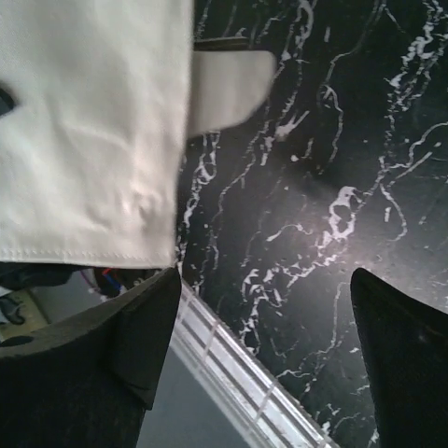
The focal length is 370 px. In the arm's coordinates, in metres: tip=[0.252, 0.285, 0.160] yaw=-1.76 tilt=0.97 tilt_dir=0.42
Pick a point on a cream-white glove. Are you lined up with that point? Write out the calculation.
Cream-white glove: at (76, 170)
Where the gripper would land if lowered straight down: (398, 237)
Error right in the image ≈ -0.125 m
Error up in the image ≈ 0.044 m
Image right, in the arm's axes = (cos(yaw), sin(yaw)) = (cos(-1.76), sin(-1.76)) = (-0.188, -0.982)
Image up, in the arm's axes = (-sin(yaw), cos(yaw)) = (0.982, -0.188)
Move = error right * image right + error up * image up = -0.125 * (-0.188, -0.982) + 0.044 * (0.982, -0.188) = (0.067, 0.114) m
Target = tip + move = (0.252, 0.285) + (0.067, 0.114) = (0.319, 0.399) m
Length of the move = sqrt(0.067^2 + 0.114^2) = 0.132 m
Lined up (within 0.02 m)? 0.132 >= 0.02, so no
